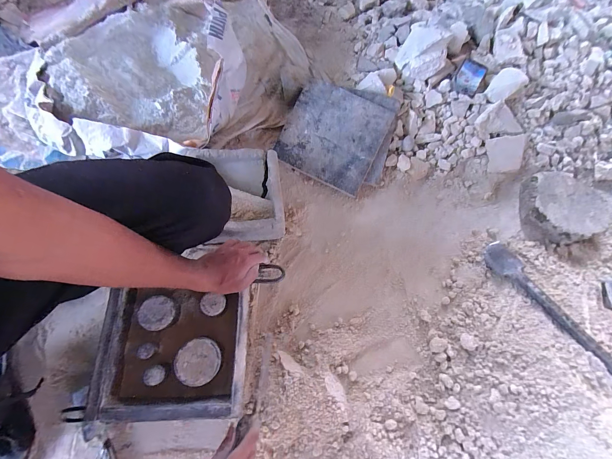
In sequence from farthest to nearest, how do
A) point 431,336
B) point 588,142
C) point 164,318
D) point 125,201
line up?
1. point 588,142
2. point 431,336
3. point 164,318
4. point 125,201

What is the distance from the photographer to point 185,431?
21.06 inches

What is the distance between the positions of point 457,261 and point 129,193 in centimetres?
69.9

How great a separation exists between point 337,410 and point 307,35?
41.65 inches

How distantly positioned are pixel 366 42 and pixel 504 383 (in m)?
0.979

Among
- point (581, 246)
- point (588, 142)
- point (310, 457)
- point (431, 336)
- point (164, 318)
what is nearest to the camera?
point (164, 318)

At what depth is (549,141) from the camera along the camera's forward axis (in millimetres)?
775

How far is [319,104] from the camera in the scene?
2.400ft

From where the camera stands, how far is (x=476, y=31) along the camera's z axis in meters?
0.789

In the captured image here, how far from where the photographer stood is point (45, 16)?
0.766 meters

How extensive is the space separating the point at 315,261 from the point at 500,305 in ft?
1.423

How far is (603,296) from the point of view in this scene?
65.2cm

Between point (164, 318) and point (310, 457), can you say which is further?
point (310, 457)

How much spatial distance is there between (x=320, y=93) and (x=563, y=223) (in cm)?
69.1

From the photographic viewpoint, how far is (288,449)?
21.12 inches

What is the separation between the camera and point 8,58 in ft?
2.437

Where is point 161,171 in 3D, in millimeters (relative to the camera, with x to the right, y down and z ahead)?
(-205, -82, 394)

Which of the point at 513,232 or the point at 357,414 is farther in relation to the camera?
the point at 513,232

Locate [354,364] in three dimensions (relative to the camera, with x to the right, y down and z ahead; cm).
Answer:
(10.6, 29.3, 60.1)

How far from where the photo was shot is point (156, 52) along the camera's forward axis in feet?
2.518

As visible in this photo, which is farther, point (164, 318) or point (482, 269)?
point (482, 269)

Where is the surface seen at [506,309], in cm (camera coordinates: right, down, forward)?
(44.9, 18.1, 62.1)

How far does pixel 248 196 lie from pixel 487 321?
0.589 metres
